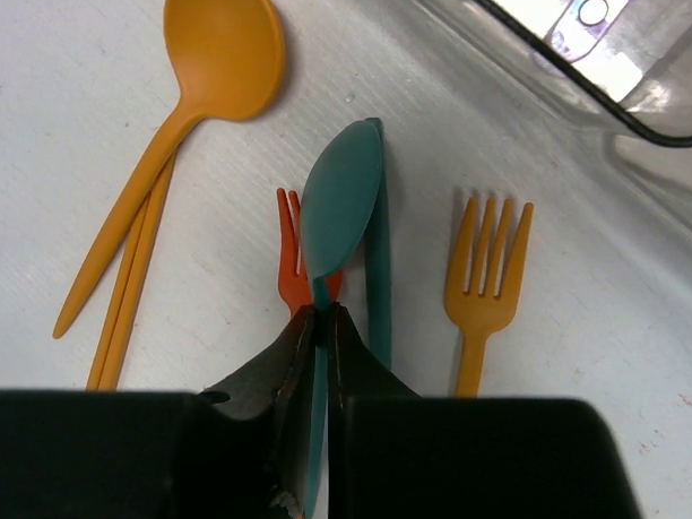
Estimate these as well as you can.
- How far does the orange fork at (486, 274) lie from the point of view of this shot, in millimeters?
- It's about 141 millimeters away.
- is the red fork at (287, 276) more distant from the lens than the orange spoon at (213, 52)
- Yep.
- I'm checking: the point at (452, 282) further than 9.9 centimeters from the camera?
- Yep.
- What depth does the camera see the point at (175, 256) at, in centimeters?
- Somewhere near 17.0 centimeters.
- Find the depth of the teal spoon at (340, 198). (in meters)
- Its depth is about 0.119 meters.
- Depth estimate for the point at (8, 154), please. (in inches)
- 6.9 inches or so.
